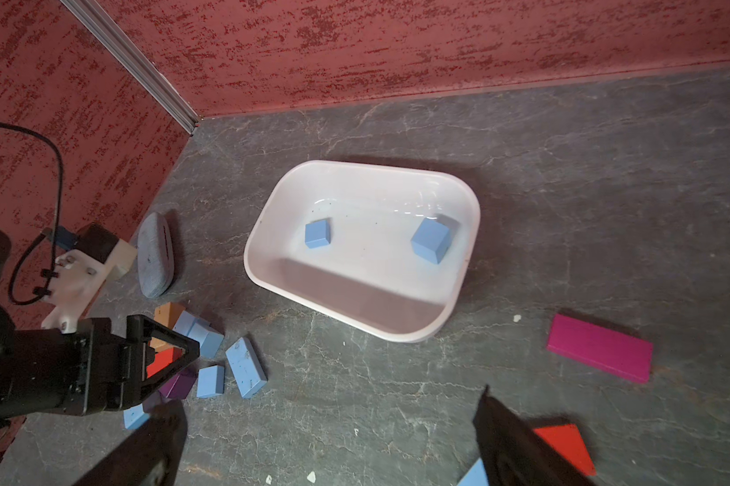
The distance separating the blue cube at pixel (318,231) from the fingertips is 303mm.
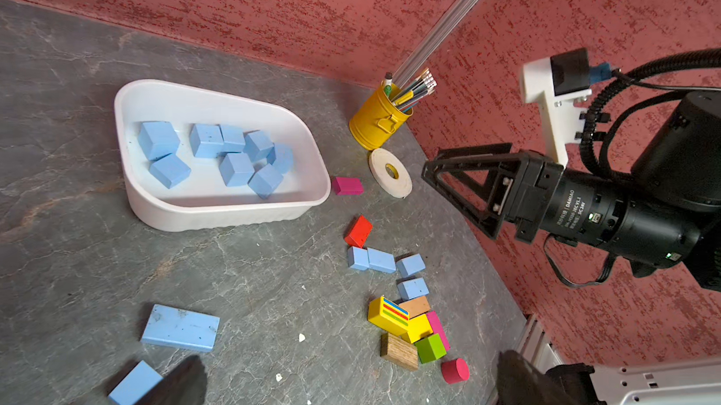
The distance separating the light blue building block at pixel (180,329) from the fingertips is 248mm.
